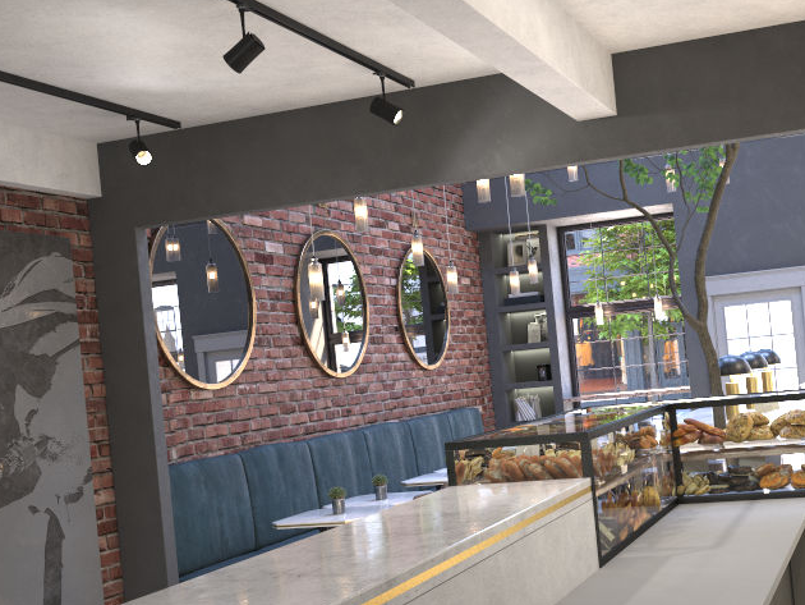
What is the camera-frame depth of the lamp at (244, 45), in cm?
419.9
